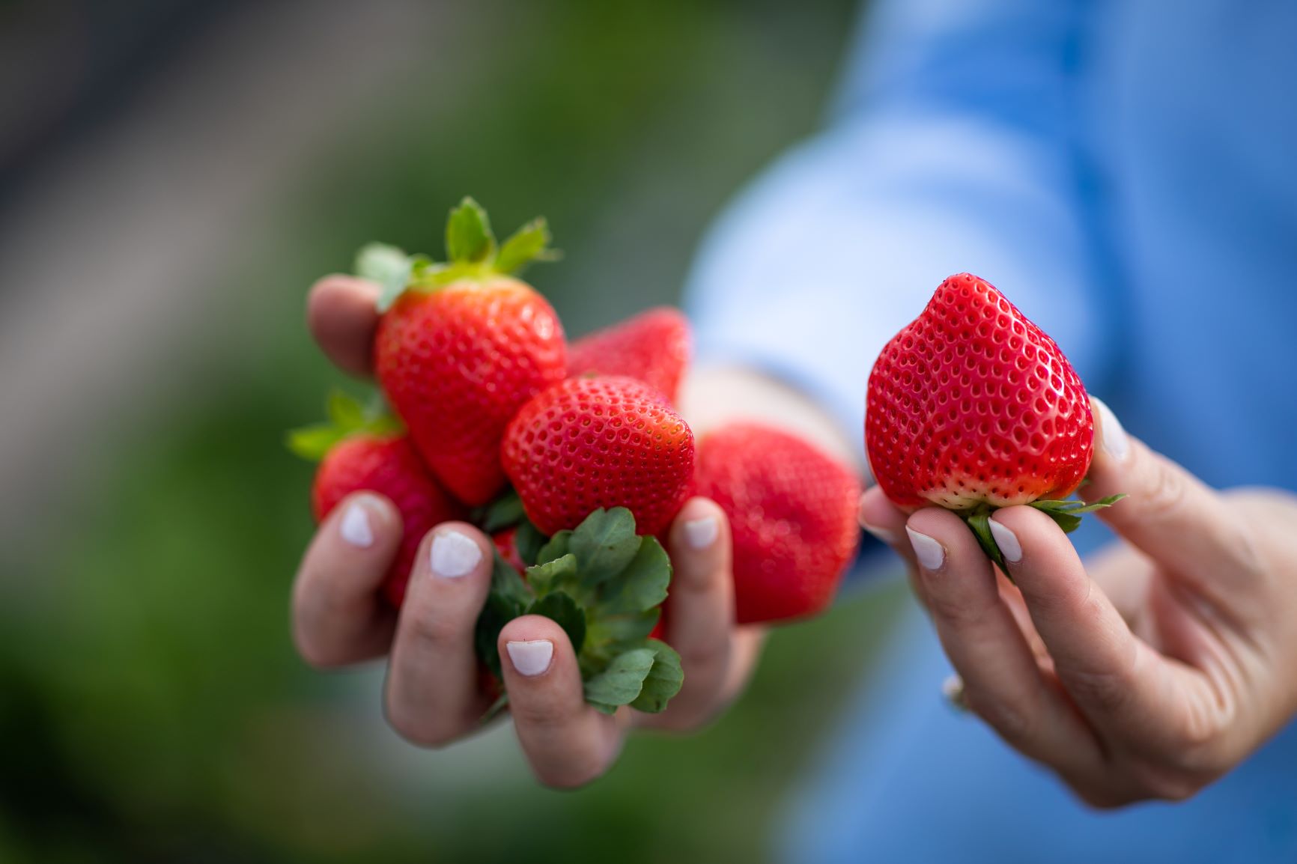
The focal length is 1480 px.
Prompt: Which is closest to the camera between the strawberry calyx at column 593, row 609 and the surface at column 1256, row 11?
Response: strawberry calyx at column 593, row 609

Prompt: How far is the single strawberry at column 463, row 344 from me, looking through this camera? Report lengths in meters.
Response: 0.295

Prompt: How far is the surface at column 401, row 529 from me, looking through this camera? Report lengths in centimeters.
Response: 31.6

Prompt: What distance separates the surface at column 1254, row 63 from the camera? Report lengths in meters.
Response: 0.358

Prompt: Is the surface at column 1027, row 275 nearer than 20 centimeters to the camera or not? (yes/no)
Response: No.

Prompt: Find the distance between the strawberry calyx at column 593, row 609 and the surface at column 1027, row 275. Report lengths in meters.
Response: 0.189

